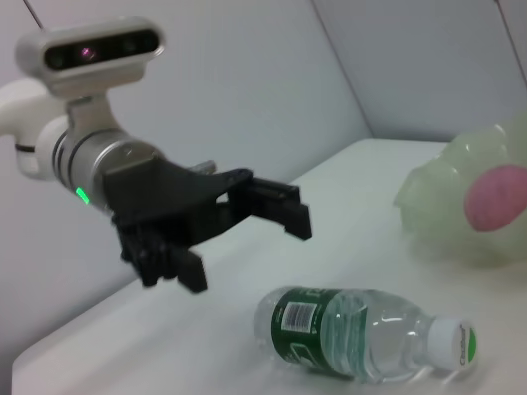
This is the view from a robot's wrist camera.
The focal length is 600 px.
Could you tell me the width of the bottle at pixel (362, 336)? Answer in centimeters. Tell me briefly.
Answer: The real-world width of the bottle at pixel (362, 336) is close to 6.3 centimeters.
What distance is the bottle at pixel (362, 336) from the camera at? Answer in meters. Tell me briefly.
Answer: In this image, the depth of the bottle at pixel (362, 336) is roughly 0.401 meters.
